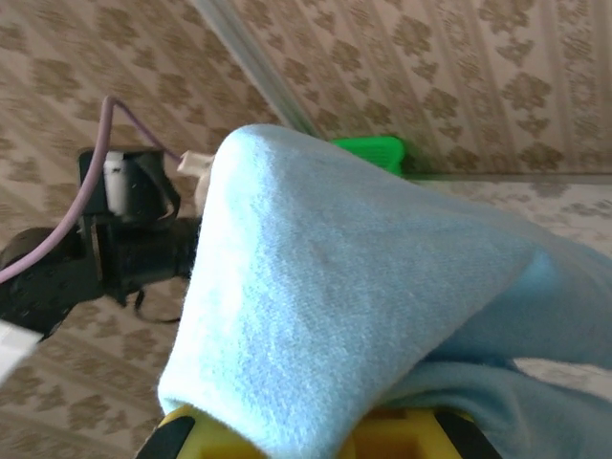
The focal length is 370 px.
> what depth is the point at x=59, y=38 at
(in metres) No need to be exact. Digits only.
0.59
> Does the point at x=523, y=110 or the point at x=327, y=84 sit farther from the camera?
point at x=327, y=84
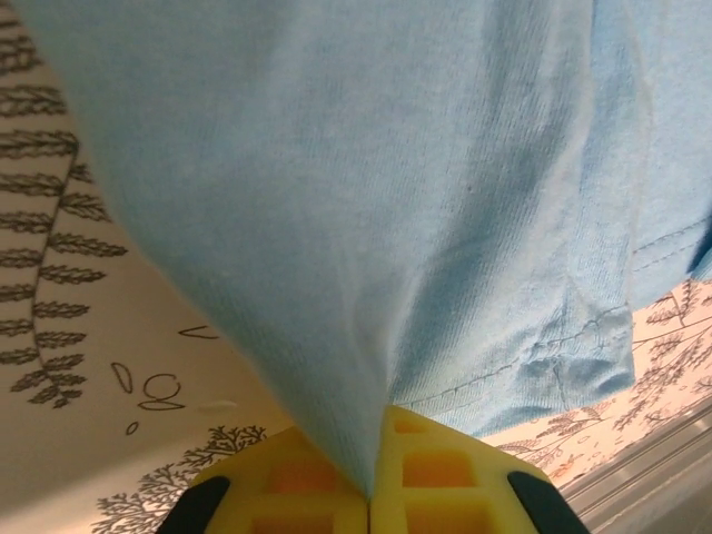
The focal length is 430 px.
> what depth is the point at x=344, y=295 at
(in metres) No need to be exact. Digits only.
0.08
> Does the point at x=317, y=105 or the point at x=570, y=157 sit farther from the camera?
point at x=570, y=157
